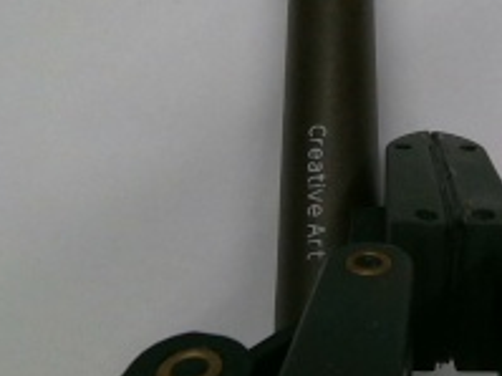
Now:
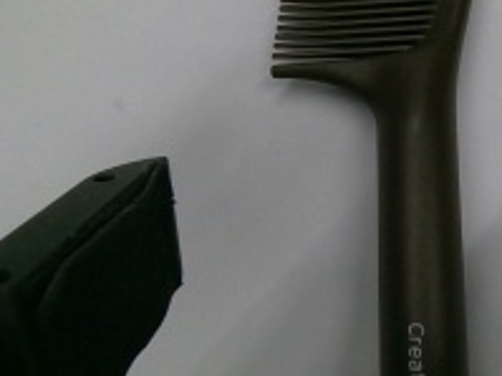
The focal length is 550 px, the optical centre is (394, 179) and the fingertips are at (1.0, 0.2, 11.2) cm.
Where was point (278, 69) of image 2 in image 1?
out of view
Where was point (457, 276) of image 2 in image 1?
[368, 89]
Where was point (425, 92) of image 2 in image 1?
out of view
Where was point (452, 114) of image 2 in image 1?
out of view
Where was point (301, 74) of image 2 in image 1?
out of view
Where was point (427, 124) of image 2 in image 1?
out of view
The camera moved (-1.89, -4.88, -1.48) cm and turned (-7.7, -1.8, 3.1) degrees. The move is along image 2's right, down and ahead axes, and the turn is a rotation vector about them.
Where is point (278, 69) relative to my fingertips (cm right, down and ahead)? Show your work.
In image 1: out of view, so can't triangulate
Estimated depth ≈ 13.3 cm
Right of the camera = (x − centre x) × depth / focal length = (278 − 394) × 13.3 / 550 = -2.8 cm
Down from the camera = (y − centre y) × depth / focal length = (69 − 179) × 13.3 / 550 = -2.7 cm
Offset = (right, down, depth) − fingertips = (-2.8, -2.7, 13.3) − (1.0, 0.2, 11.2) = (-3.8, -2.9, 2.1) cm
Between the fingers? no
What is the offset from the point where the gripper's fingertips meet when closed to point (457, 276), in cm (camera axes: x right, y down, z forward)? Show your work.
In image 1: (368, 89)
Lens distortion: small
With the camera's turn undone = (368, 89) rotated by (7.7, 1.8, -3.1) degrees = (378, 12)
Parallax in y = 12 − 276 = -264 px
Pixels from centre = 12 − 179 = -167 px
Depth = (focal length × move down − pixels from centre × move ahead) / parallax = (550 × (-4.88) − (-167) × (-1.48)) / (-264) = (-2684 − 247.16) / (-264) = -2931.16 / (-264) = 11.1 cm
Right of the camera = (x − centre x) × depth / focal length = (457 − 394) × 11.1 / 550 = 1.3 cm
Down from the camera = (y − centre y) × depth / focal length = (276 − 179) × 11.1 / 550 = 2.0 cm
Offset = (right, down, depth) − fingertips = (1.3, 2.0, 11.1) − (1.0, 0.2, 11.2) = (0.3, 1.8, -0.1) cm
Between the fingers? maybe
